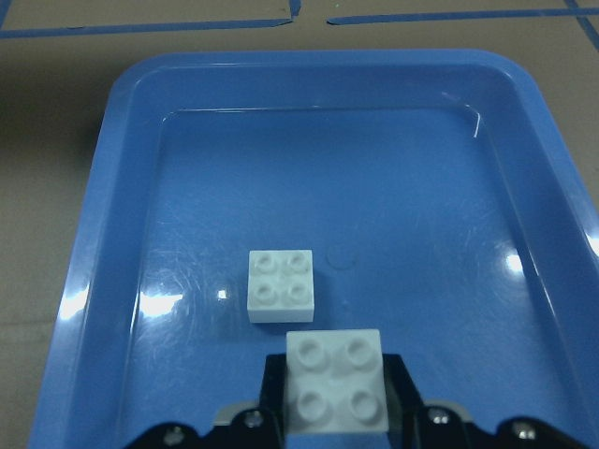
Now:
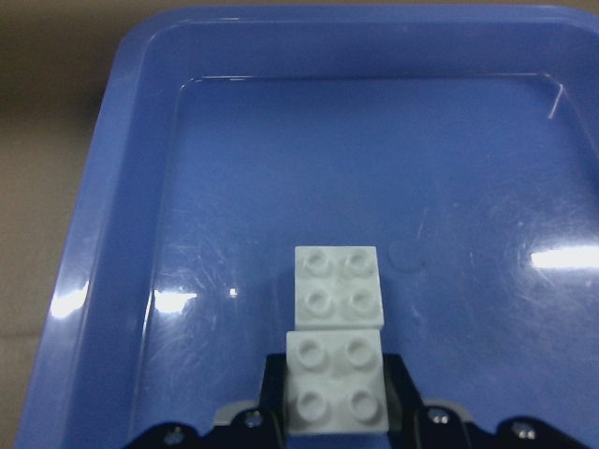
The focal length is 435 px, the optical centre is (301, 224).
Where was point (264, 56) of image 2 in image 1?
[232, 93]
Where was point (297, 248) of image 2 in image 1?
[251, 252]
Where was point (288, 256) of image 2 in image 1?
[246, 259]
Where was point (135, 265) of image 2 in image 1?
[125, 266]
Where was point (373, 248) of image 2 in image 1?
[309, 251]
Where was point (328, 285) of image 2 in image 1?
[274, 280]
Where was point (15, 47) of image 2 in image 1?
[23, 83]
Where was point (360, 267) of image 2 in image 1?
[298, 266]
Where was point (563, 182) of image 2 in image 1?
[472, 196]
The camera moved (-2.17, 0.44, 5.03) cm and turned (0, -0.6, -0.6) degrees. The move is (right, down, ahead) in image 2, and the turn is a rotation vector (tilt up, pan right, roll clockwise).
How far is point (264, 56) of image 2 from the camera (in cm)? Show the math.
In image 1: (232, 93)
Lens distortion: small
With the camera's turn undone = (232, 93) rotated by (0, 0.6, 0.6) degrees = (238, 93)
Parallax in y = 93 - 56 = 37 px
Pixels from centre = 93 - 224 = -131 px
Depth = (focal length * move down - pixels from centre * move ahead) / parallax = (435 * 0.44 - (-131) * 5.03) / 37 = (191.4 - (-658.93)) / 37 = 850.33 / 37 = 23.0 cm
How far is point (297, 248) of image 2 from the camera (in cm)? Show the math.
In image 1: (251, 252)
Lens distortion: small
With the camera's turn undone = (251, 252) rotated by (0, 0.6, 0.6) degrees = (255, 251)
Parallax in x = 255 - 297 = -42 px
Pixels from centre = 255 - 301 = -46 px
Depth = (focal length * move right - pixels from centre * move ahead) / parallax = (435 * (-2.17) - (-46) * 5.03) / (-42) = (-943.95 - (-231.38)) / (-42) = -712.57 / (-42) = 17.0 cm
